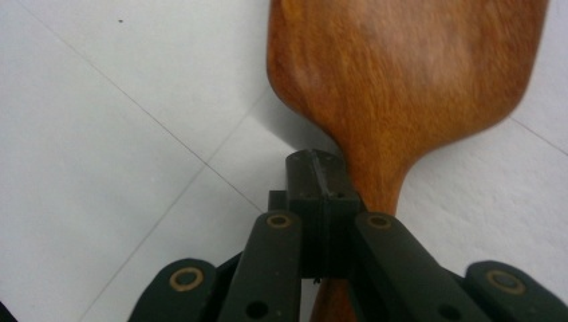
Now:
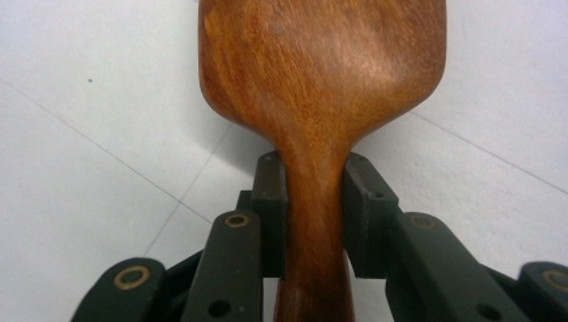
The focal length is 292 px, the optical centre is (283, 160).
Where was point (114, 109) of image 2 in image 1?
[144, 55]
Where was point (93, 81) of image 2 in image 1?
[123, 22]
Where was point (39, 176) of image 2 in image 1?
[62, 119]
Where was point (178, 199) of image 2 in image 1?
[205, 160]
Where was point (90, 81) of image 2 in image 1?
[120, 21]
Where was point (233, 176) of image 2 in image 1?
[265, 143]
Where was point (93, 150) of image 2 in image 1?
[118, 98]
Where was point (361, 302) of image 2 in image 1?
hidden
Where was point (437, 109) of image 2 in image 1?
hidden
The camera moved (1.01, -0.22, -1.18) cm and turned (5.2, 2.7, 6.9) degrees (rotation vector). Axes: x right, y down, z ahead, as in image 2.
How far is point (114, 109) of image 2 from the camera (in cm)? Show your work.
Match in image 1: (144, 55)
Lens distortion: small
Corrected for the turn = (144, 55) rotated by (-5.2, -2.7, -6.9) degrees = (120, 100)
Disparity in y = 100 - 109 = -9 px, too small to triangulate
Estimated depth ≈ 15.1 cm
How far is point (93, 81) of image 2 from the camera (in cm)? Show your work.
Match in image 1: (123, 22)
Lens distortion: small
Corrected for the turn = (123, 22) rotated by (-5.2, -2.7, -6.9) degrees = (97, 70)
Disparity in y = 70 - 81 = -11 px
Pixels from centre = 70 - 160 = -90 px
Depth = (focal length * move down - pixels from centre * move ahead) / disparity = (292 * (-0.22) - (-90) * (-1.18)) / (-11) = (-64.24 - 106.2) / (-11) = -170.44 / (-11) = 15.5 cm
